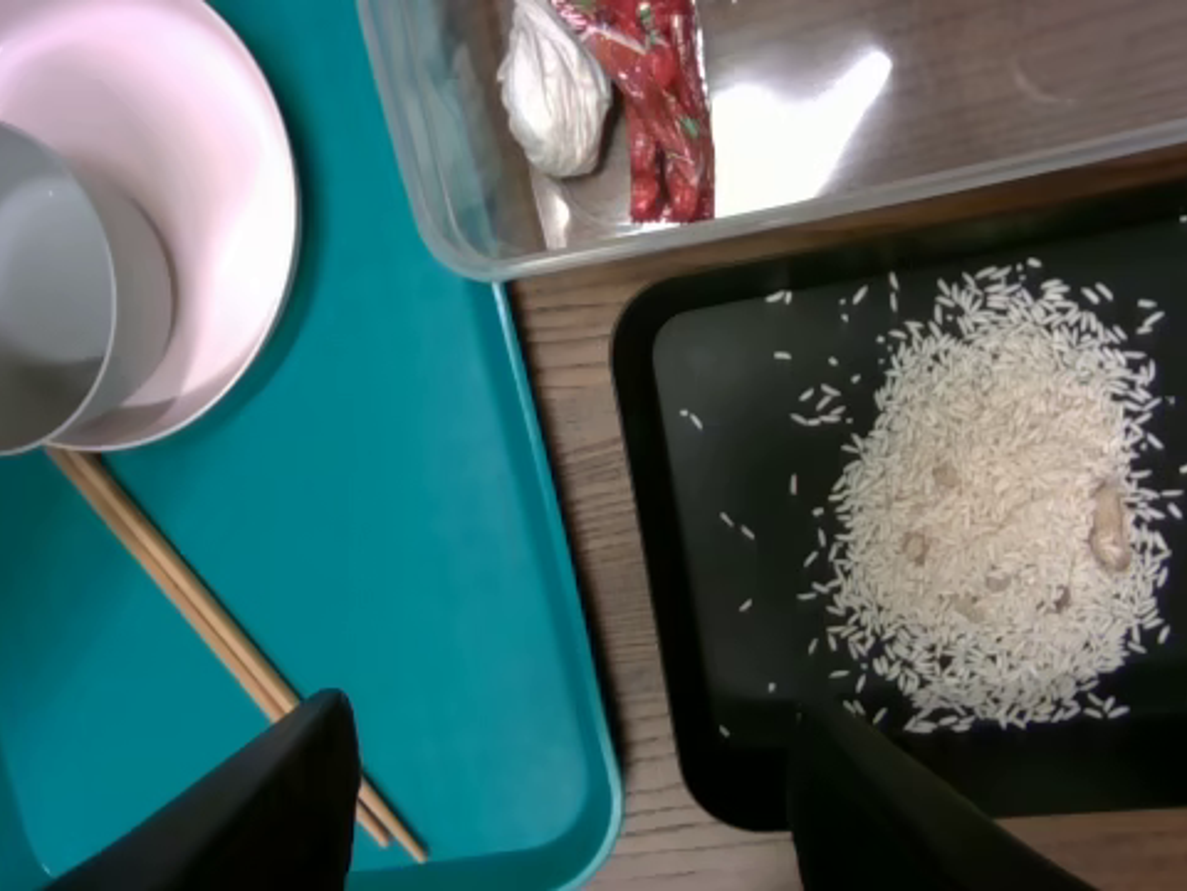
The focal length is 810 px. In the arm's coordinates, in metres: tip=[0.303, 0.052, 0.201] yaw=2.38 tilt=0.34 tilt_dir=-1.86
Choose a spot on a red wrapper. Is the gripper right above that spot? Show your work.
Red wrapper: at (661, 50)
Going straight down, the gripper lands at: (662, 469)
Gap right in the image ≈ -0.002 m
Gap up in the image ≈ 0.138 m
Image right, in the arm's axes = (cos(yaw), sin(yaw)) = (cos(2.38), sin(2.38)) = (-0.724, 0.690)
Image up, in the arm's axes = (-sin(yaw), cos(yaw)) = (-0.690, -0.724)
Move = gap right × image right + gap up × image up = -0.002 × (-0.724, 0.690) + 0.138 × (-0.690, -0.724) = (-0.094, -0.101) m
New position = tip + move = (0.303, 0.052) + (-0.094, -0.101) = (0.209, -0.049) m
Distance to move = √((-0.094)² + (-0.101)²) = 0.138 m
Lined up (within 0.02 m)? 0.138 ≥ 0.02, so no
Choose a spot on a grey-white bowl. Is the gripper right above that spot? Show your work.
Grey-white bowl: at (1, 268)
Going straight down, the gripper lands at: (662, 469)
Gap right in the image ≈ -0.275 m
Gap up in the image ≈ 0.076 m
Image right, in the arm's axes = (cos(yaw), sin(yaw)) = (cos(2.38), sin(2.38)) = (-0.724, 0.690)
Image up, in the arm's axes = (-sin(yaw), cos(yaw)) = (-0.690, -0.724)
Move = gap right × image right + gap up × image up = -0.275 × (-0.724, 0.690) + 0.076 × (-0.690, -0.724) = (0.147, -0.245) m
New position = tip + move = (0.303, 0.052) + (0.147, -0.245) = (0.450, -0.193) m
Distance to move = √(0.147² + (-0.245)²) = 0.286 m
Lined up (within 0.02 m)? 0.286 ≥ 0.02, so no
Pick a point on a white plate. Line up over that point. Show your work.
White plate: at (122, 77)
Going straight down, the gripper lands at: (662, 469)
Gap right in the image ≈ -0.215 m
Gap up in the image ≈ 0.150 m
Image right, in the arm's axes = (cos(yaw), sin(yaw)) = (cos(2.38), sin(2.38)) = (-0.724, 0.690)
Image up, in the arm's axes = (-sin(yaw), cos(yaw)) = (-0.690, -0.724)
Move = gap right × image right + gap up × image up = -0.215 × (-0.724, 0.690) + 0.150 × (-0.690, -0.724) = (0.052, -0.257) m
New position = tip + move = (0.303, 0.052) + (0.052, -0.257) = (0.355, -0.205) m
Distance to move = √(0.052² + (-0.257)²) = 0.262 m
Already lined up (within 0.02 m)? 0.262 ≥ 0.02, so no
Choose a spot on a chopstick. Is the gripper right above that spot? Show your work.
Chopstick: at (77, 466)
Going straight down, the gripper lands at: (662, 469)
Gap right in the image ≈ -0.246 m
Gap up in the image ≈ -0.006 m
Image right, in the arm's axes = (cos(yaw), sin(yaw)) = (cos(2.38), sin(2.38)) = (-0.724, 0.690)
Image up, in the arm's axes = (-sin(yaw), cos(yaw)) = (-0.690, -0.724)
Move = gap right × image right + gap up × image up = -0.246 × (-0.724, 0.690) + (-0.006) × (-0.690, -0.724) = (0.182, -0.165) m
New position = tip + move = (0.303, 0.052) + (0.182, -0.165) = (0.485, -0.113) m
Distance to move = √(0.182² + (-0.165)²) = 0.246 m
Lined up (within 0.02 m)? 0.246 ≥ 0.02, so no
